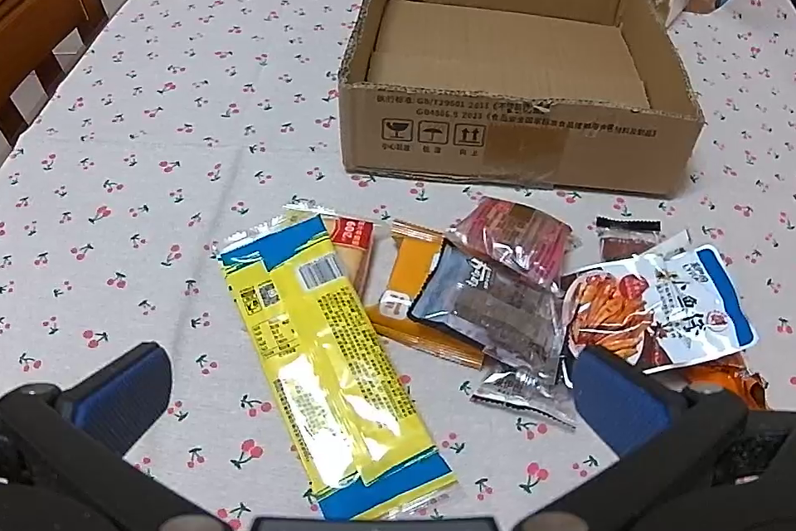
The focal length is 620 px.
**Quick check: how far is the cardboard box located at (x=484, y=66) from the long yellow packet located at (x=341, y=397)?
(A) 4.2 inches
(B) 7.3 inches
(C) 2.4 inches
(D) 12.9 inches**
D

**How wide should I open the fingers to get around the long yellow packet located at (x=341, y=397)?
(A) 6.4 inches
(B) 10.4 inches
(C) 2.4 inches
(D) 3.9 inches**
C

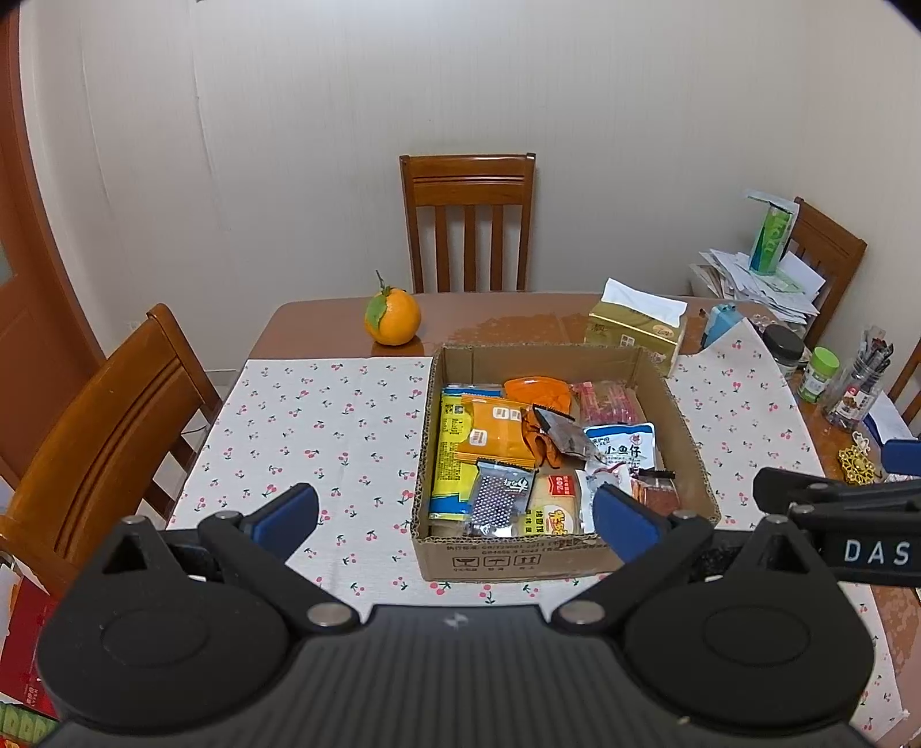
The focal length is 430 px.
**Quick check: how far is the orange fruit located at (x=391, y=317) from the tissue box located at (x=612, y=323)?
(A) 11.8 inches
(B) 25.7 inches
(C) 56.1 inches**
A

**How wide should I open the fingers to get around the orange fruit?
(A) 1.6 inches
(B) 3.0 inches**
B

